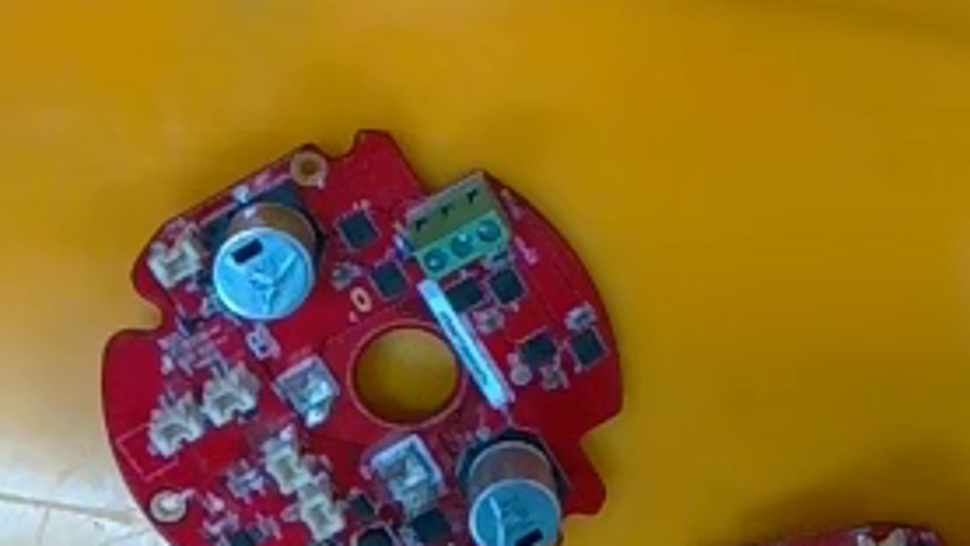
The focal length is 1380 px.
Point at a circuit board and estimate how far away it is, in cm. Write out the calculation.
Location: (250, 439)
Edges: (150, 517), (570, 251)
Apparent size = √((570 − 150)² + (517 − 251)²) = 497 px
True size ≈ 9.1 cm
Depth = focal length × true size / apparent size = 1380 × 9.1 / 497 = 25.3 cm
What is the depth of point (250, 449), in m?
0.248
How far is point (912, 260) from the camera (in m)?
0.247
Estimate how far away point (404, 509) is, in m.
0.255
